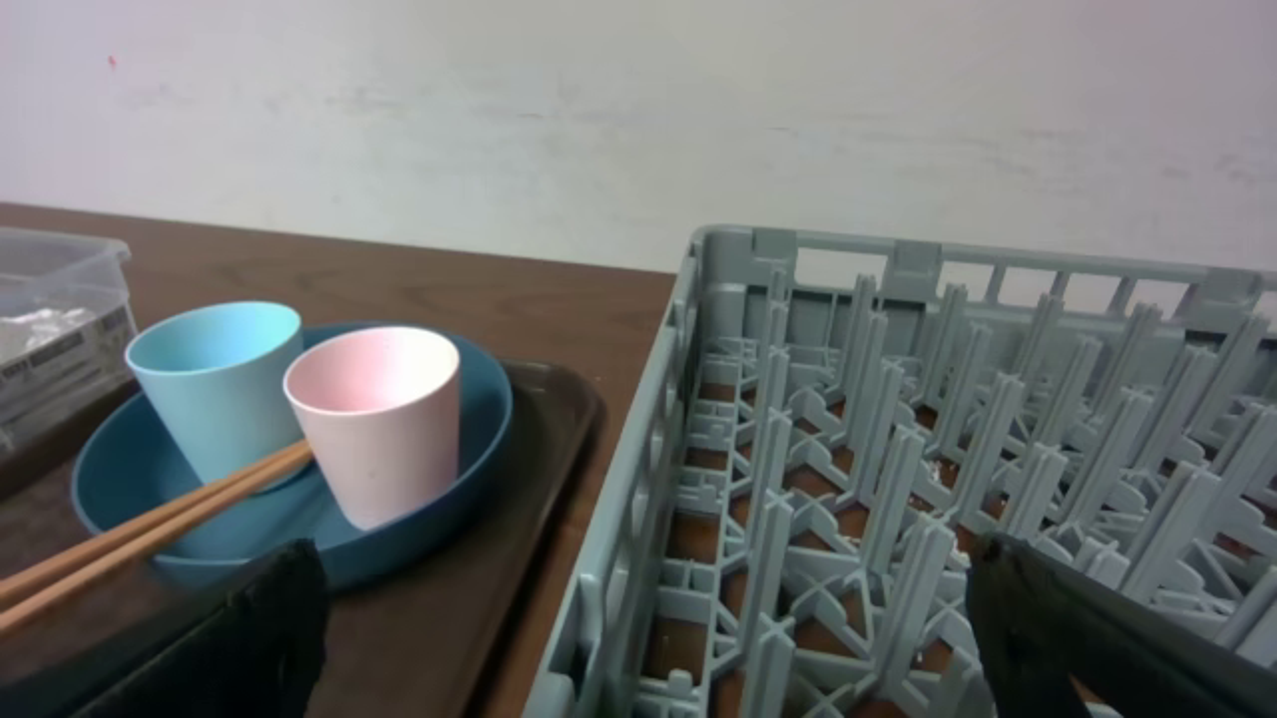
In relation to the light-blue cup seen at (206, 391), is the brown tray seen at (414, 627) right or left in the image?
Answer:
right
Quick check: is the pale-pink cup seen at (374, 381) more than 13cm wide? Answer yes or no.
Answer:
no
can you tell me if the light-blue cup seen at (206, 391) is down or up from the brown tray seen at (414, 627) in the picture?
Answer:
up
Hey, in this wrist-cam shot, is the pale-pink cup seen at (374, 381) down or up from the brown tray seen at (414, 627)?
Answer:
up
